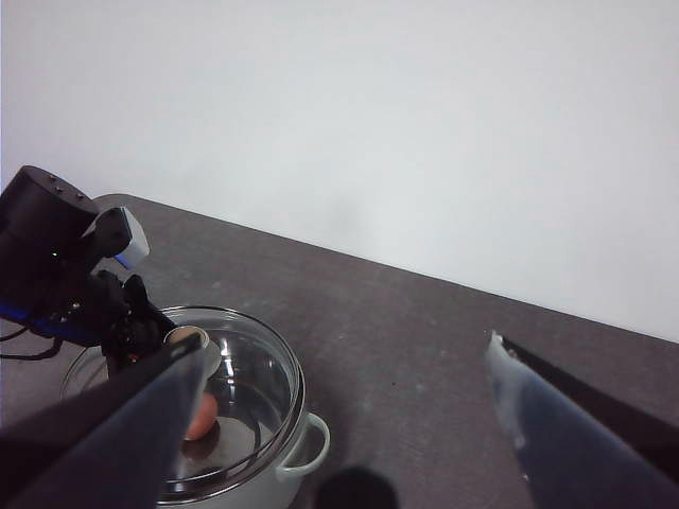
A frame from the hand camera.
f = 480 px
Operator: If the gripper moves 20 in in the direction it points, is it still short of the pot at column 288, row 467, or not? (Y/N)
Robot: N
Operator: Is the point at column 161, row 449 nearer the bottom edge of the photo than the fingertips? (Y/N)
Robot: Y
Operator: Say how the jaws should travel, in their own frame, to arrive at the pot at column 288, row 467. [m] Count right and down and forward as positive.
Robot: [-0.057, 0.290, 0.244]
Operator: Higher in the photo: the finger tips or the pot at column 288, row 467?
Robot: the finger tips
